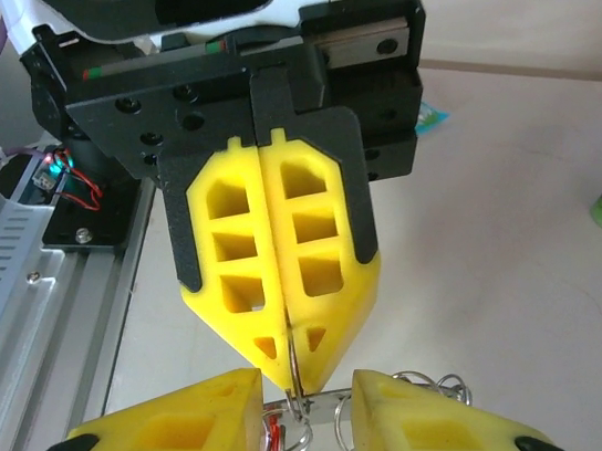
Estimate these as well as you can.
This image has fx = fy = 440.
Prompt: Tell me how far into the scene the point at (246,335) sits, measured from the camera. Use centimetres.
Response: 10.5

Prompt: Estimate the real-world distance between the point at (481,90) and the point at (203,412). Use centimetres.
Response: 66.5

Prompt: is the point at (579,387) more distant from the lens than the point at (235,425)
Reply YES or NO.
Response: YES

